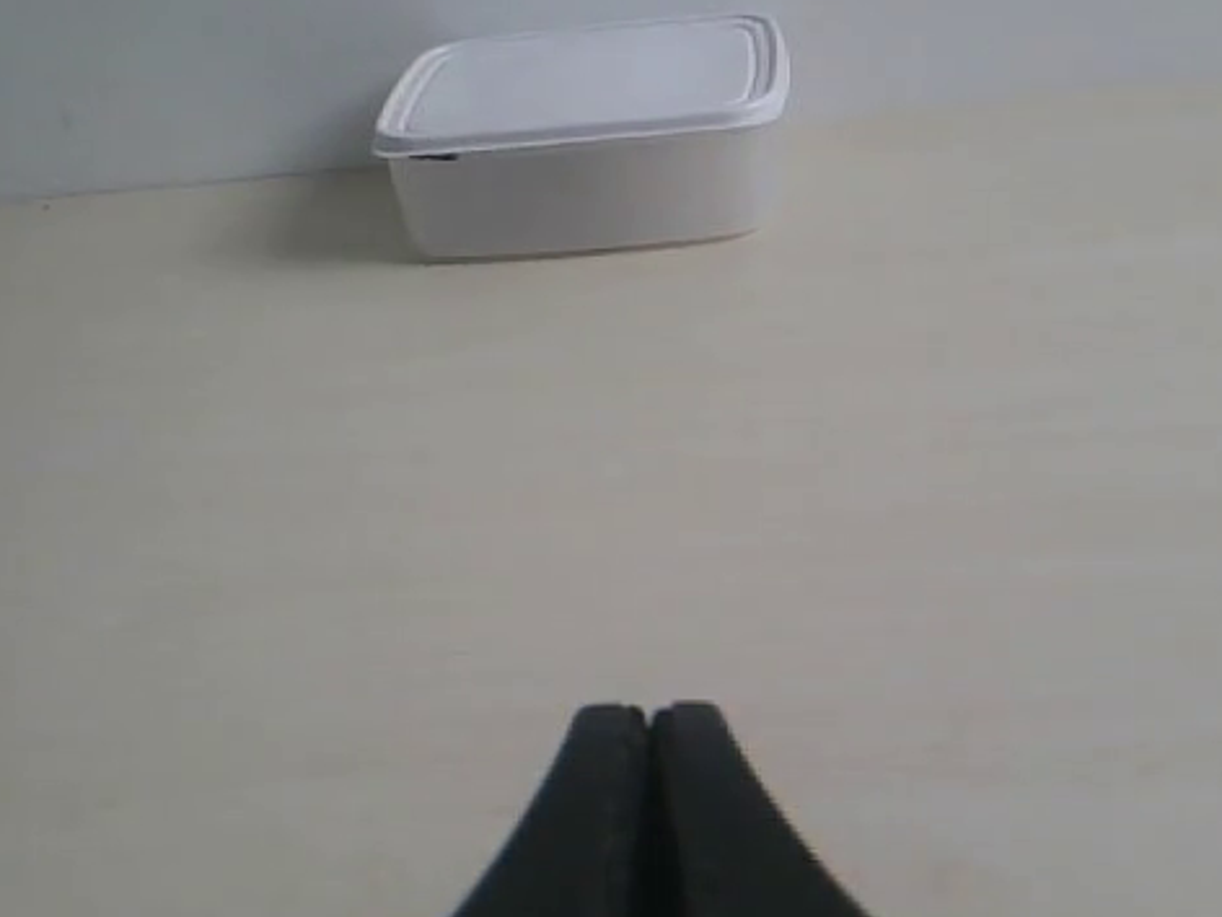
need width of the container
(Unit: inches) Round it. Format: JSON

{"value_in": 7}

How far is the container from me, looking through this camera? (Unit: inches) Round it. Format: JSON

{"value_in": 22}

